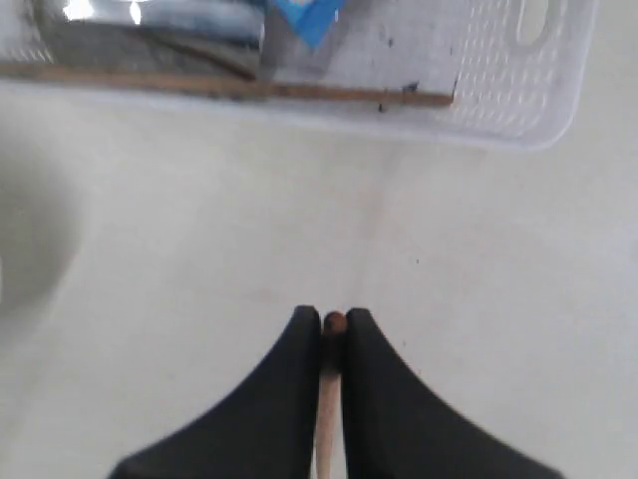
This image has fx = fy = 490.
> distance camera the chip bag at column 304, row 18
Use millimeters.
181mm.
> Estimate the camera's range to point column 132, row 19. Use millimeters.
182mm.
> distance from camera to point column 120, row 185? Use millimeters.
250mm.
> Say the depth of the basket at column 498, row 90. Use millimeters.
280mm.
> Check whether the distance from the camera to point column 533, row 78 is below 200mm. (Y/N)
N.
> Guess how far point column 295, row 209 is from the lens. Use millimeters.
271mm.
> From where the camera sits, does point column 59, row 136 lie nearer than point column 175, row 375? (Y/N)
Y.
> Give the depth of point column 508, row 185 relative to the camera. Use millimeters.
293mm.
